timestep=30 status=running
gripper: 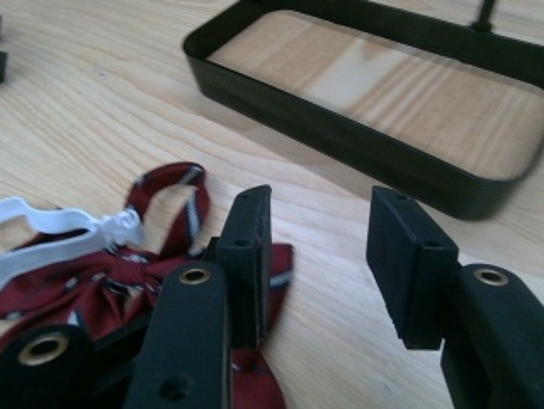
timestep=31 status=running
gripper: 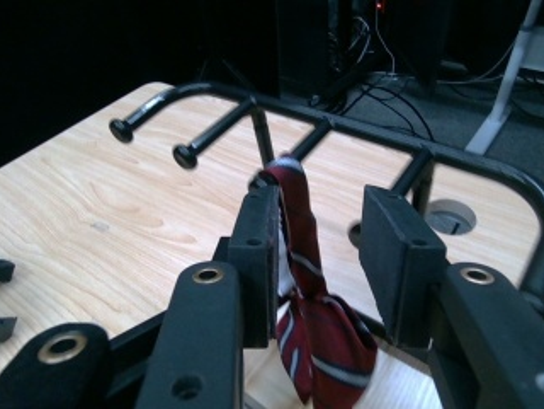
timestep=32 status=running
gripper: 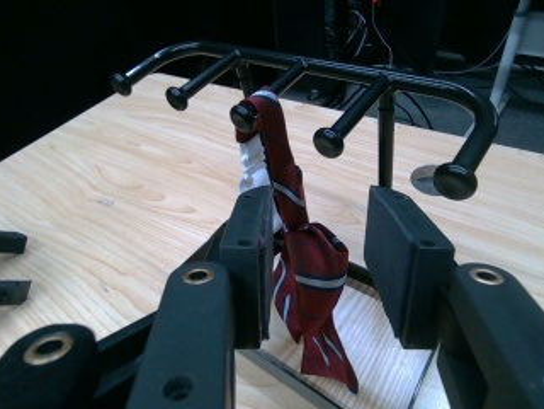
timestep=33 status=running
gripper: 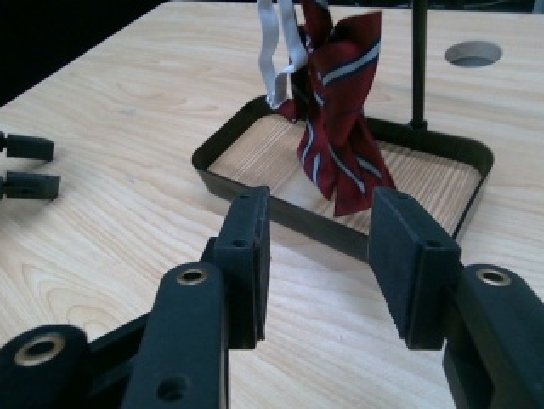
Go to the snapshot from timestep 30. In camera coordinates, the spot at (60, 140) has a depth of 9.2in.
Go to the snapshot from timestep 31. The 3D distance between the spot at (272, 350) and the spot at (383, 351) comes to 3.2in.
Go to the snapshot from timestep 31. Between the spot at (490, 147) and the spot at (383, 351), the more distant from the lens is the spot at (490, 147).
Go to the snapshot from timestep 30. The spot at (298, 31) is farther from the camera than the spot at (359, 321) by 4.1in.
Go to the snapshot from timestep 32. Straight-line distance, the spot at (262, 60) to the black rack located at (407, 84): 3.2in.
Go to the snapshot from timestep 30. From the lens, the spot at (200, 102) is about 9.3in away.
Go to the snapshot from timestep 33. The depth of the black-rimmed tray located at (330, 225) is 8.6in.
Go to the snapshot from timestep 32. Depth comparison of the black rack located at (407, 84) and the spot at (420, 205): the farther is the spot at (420, 205).
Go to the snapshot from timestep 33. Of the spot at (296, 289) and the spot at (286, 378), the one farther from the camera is the spot at (296, 289).
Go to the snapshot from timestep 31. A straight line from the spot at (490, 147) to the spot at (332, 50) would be 30.3in long.
